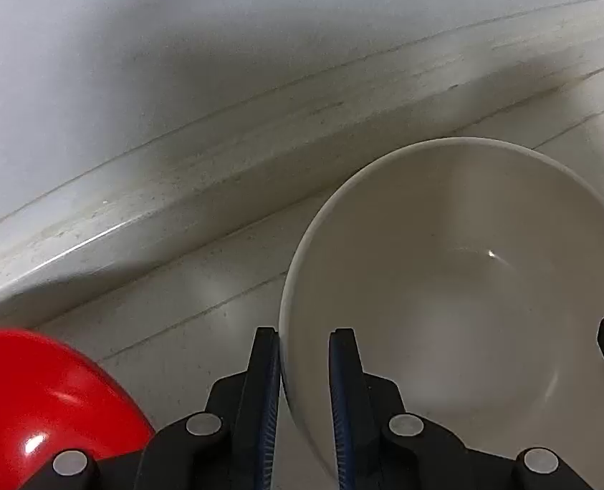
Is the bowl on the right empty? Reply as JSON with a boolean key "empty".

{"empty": true}

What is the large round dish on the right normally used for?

holding food

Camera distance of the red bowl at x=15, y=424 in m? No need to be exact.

Roughly 0.13 m.

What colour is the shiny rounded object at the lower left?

red

